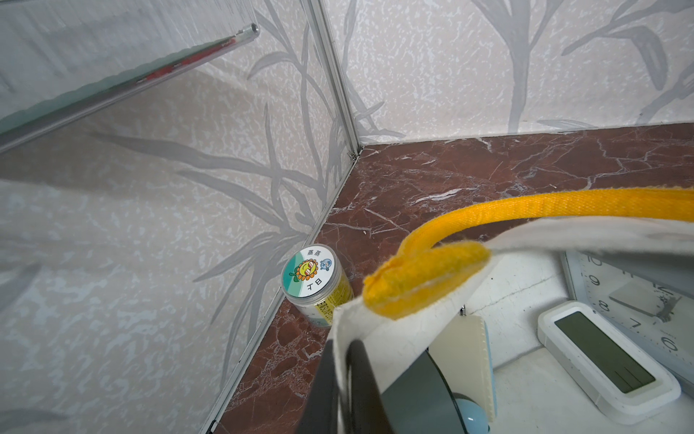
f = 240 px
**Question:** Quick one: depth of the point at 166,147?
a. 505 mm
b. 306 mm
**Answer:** b.

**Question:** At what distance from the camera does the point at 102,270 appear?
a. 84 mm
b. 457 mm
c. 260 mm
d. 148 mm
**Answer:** c.

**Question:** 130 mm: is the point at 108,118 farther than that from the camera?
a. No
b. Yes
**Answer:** b.

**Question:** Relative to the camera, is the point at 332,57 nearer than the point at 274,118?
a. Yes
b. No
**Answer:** b.

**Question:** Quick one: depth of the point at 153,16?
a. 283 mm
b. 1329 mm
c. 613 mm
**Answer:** a.

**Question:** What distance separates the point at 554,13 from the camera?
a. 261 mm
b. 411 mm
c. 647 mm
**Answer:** b.

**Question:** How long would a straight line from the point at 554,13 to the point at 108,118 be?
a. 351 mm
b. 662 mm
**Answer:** b.

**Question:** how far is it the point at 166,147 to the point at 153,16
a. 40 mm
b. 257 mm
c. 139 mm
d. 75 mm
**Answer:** c.

